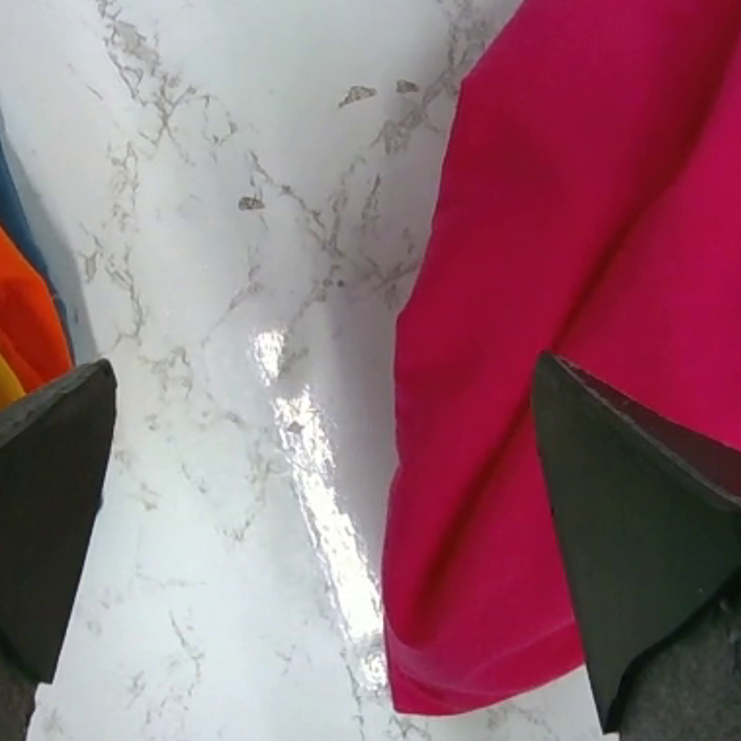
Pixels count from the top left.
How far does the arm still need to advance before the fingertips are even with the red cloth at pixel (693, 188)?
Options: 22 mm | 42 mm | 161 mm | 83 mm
83 mm
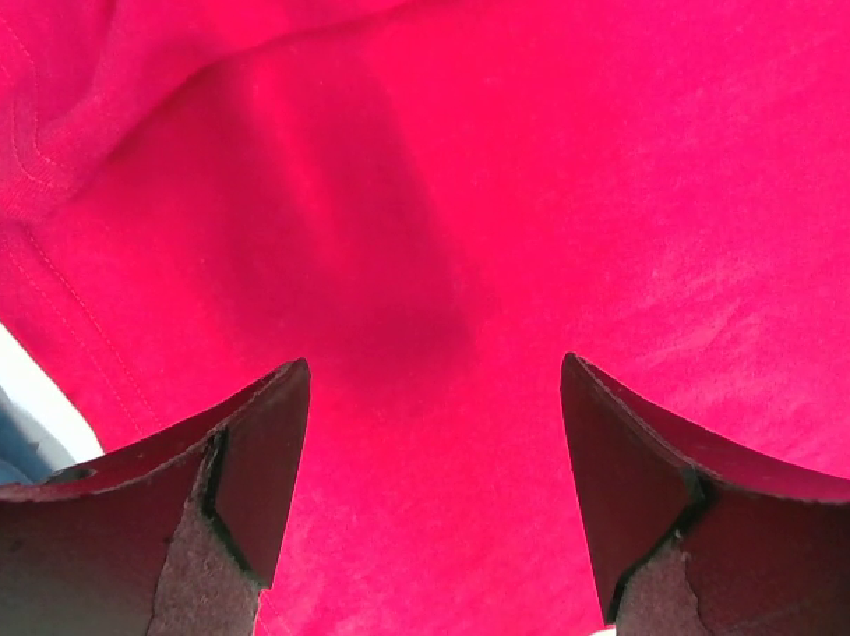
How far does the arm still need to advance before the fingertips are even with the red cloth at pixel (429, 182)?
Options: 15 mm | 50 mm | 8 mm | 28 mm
50 mm
